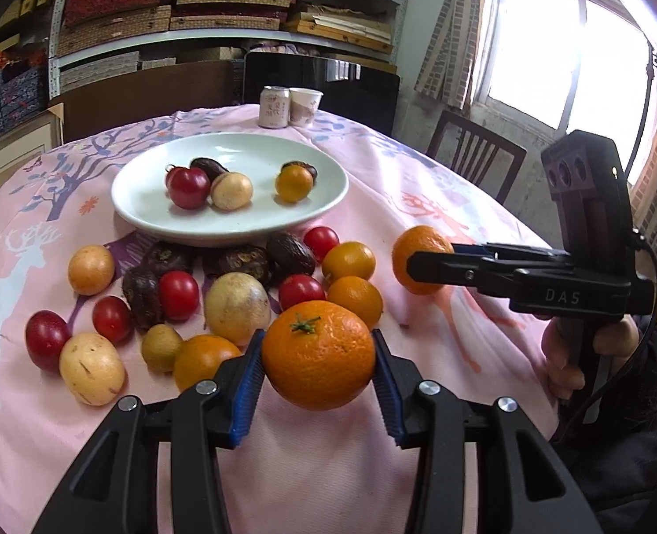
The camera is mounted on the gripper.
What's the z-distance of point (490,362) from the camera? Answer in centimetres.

about 16.4 cm

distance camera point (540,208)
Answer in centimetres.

about 109.7 cm

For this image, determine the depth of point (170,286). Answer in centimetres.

about 14.7 cm

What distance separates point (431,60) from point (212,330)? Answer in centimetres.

about 177.2 cm

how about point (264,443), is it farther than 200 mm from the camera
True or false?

false

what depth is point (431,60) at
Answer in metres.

about 1.177 m

